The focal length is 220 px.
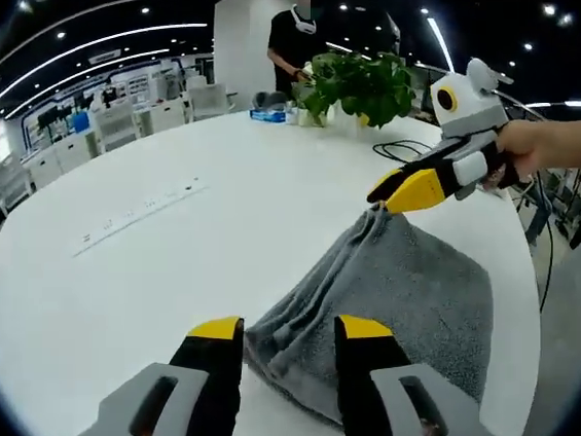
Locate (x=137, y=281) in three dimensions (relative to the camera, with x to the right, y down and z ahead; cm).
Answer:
(-16.8, 6.8, 18.8)

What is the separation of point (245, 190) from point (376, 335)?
30.1cm

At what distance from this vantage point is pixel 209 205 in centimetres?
30.7

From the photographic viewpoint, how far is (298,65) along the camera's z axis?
1.24 m

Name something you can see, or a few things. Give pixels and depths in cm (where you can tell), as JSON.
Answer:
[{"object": "flat white strip", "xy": [141, 211], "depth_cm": 29.1}, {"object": "person", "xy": [290, 36], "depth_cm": 113.2}, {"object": "black cable", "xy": [398, 149]}, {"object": "potted plant", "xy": [362, 77], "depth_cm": 48.6}, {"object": "grey towel", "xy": [408, 288]}, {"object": "white table", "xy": [182, 267], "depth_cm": 21.0}]

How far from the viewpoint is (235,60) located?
255.7 cm

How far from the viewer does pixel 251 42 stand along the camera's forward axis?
2.28 meters

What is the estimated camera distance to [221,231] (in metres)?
0.26

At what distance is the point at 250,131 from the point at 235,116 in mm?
297

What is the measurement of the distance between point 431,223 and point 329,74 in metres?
0.52

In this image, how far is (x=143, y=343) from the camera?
0.13 meters

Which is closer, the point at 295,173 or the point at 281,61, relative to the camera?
the point at 295,173

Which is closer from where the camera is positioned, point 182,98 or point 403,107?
point 403,107

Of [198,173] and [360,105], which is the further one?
[360,105]

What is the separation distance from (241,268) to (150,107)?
2640 mm

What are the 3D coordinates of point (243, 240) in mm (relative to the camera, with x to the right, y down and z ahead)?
(-55, 26, 250)

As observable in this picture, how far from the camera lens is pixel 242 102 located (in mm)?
2773

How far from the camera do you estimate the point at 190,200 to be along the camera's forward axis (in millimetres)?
319
